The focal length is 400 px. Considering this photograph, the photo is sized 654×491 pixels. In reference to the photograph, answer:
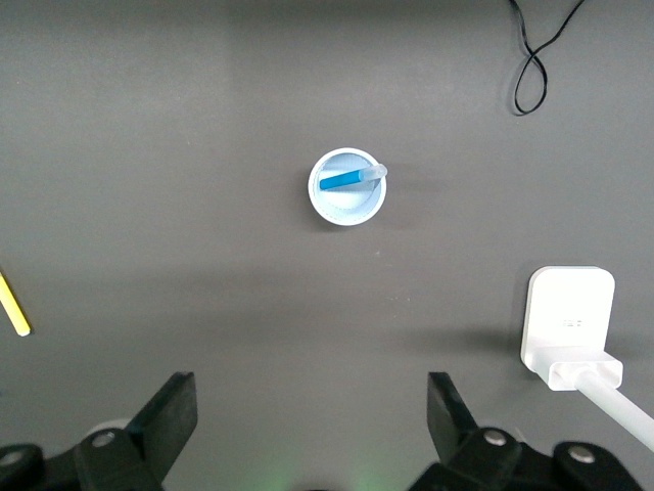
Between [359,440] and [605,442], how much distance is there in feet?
1.35

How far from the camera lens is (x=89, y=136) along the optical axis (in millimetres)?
551

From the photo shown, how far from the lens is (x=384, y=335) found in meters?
0.61

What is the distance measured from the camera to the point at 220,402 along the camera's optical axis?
649 mm

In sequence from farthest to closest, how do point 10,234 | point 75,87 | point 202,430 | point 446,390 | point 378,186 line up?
1. point 202,430
2. point 10,234
3. point 75,87
4. point 378,186
5. point 446,390

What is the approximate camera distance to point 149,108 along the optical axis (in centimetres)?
54.1

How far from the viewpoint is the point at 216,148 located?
1.811 feet

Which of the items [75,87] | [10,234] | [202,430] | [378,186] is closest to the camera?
[378,186]

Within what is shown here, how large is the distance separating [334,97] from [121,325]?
47.6 cm

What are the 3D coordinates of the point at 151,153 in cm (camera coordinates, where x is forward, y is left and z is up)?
(55.5, 25.1, 13.1)

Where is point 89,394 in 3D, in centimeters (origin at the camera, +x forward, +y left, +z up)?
(65.1, 39.9, -24.5)

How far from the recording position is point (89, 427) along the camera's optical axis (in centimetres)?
66.6

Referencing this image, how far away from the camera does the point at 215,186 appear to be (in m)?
0.56

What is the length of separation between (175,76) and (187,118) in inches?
2.20

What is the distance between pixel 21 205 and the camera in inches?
22.69

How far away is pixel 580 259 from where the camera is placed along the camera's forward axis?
0.58 m

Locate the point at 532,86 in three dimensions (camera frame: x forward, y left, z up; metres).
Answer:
(0.524, -0.271, 0.215)

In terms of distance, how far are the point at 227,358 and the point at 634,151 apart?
66.7 centimetres

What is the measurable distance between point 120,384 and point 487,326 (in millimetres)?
599

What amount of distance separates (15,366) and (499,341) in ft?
2.56

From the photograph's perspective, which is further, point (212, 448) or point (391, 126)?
point (212, 448)

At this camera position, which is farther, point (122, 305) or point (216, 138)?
point (122, 305)
